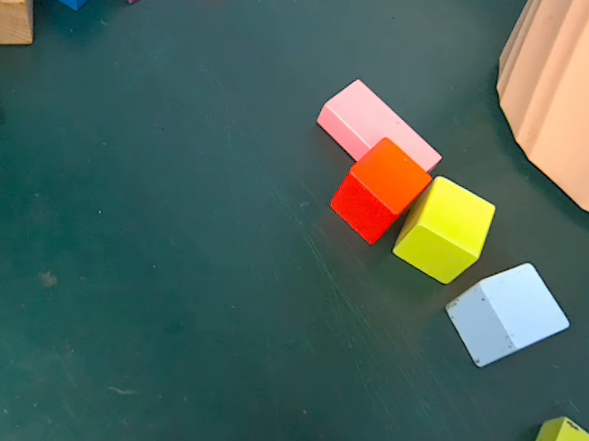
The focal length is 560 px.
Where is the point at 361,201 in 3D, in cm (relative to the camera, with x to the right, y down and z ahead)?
(2.9, -0.9, 27.9)

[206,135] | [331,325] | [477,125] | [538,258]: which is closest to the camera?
[331,325]

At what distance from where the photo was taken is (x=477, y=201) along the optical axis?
0.286 metres

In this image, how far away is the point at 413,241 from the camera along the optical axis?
0.280 m

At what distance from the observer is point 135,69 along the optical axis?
0.305 m

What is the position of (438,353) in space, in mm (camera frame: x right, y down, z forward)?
(65, 58, 275)

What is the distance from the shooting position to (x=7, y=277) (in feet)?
0.753

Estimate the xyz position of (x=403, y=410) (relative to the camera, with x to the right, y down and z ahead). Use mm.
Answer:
(46, 79, 257)

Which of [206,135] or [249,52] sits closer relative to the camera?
[206,135]

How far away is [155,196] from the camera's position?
27.1 centimetres

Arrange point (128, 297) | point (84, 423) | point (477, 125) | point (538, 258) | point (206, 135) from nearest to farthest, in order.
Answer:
point (84, 423)
point (128, 297)
point (206, 135)
point (538, 258)
point (477, 125)

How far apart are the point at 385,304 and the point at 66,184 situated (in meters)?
0.165

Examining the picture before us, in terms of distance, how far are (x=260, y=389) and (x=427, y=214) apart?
109mm

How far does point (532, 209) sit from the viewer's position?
0.335 meters

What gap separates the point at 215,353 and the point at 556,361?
0.544ft

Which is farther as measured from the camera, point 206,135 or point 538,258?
point 538,258

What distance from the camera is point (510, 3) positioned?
16.62 inches

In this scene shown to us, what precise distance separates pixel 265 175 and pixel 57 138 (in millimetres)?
109

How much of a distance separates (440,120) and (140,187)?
7.19 inches

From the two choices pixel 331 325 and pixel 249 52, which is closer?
pixel 331 325

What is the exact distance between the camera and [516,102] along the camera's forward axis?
346mm

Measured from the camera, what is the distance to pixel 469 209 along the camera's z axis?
0.927 ft

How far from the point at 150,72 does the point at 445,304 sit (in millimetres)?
194
